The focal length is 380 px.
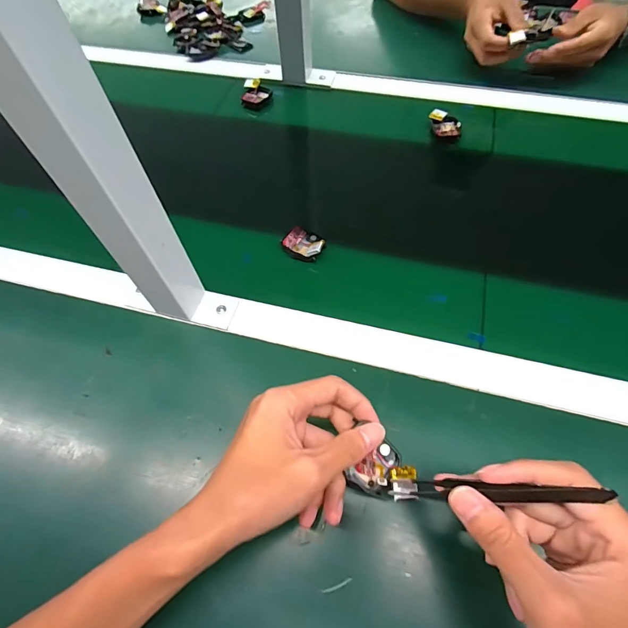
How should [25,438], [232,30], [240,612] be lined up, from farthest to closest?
[232,30]
[25,438]
[240,612]

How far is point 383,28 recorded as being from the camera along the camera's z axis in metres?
0.78

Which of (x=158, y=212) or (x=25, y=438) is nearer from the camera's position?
(x=158, y=212)

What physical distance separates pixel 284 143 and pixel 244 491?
2.066 ft

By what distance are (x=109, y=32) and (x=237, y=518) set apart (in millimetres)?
864

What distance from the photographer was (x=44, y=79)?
19.2 centimetres

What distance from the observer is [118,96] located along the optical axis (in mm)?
475

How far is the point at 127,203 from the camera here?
0.27 m

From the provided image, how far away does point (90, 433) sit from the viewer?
34.4cm

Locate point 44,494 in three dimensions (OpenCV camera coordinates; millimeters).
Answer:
(-226, 152, 322)

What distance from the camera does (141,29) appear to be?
2.426 ft

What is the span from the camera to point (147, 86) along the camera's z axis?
20.37 inches

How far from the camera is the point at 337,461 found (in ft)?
0.81

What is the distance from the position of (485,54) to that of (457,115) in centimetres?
11.1

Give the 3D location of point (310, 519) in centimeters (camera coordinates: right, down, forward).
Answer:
(-0.2, 13.8, 25.6)

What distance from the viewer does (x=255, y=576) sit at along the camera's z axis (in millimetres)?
301

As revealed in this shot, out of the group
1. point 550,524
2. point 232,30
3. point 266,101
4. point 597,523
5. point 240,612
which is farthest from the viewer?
point 232,30

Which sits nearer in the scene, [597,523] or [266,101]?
[597,523]

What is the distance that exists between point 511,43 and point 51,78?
587mm

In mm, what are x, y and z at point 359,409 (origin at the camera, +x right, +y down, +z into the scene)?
(34, 70, 283)

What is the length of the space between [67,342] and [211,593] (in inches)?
10.55

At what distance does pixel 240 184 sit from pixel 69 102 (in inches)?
19.47

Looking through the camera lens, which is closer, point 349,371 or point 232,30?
point 349,371
